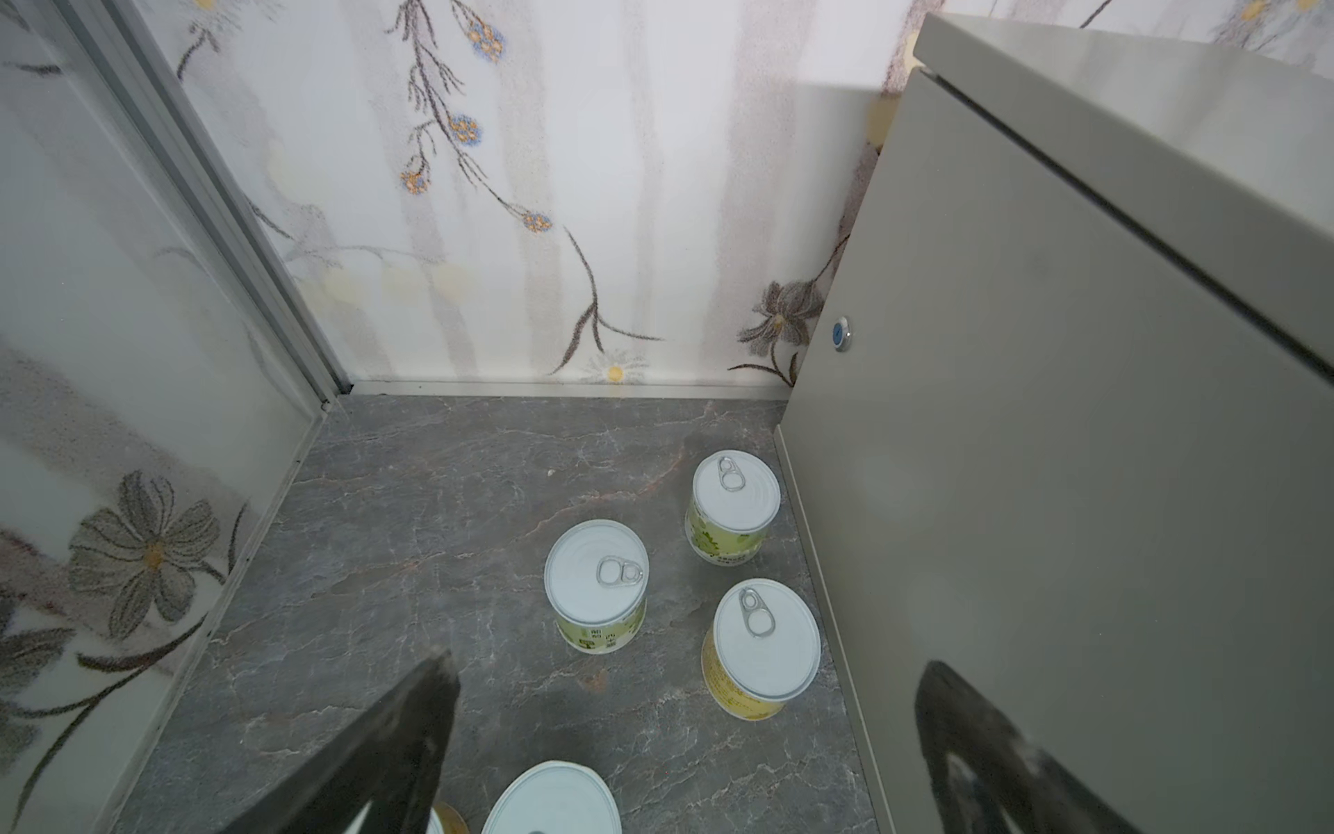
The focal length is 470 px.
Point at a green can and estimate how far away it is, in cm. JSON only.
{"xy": [734, 491], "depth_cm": 39.4}
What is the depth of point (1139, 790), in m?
0.155
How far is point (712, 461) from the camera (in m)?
0.410
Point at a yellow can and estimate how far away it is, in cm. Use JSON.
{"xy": [761, 641], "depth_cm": 32.0}
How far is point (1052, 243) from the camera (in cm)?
18.3
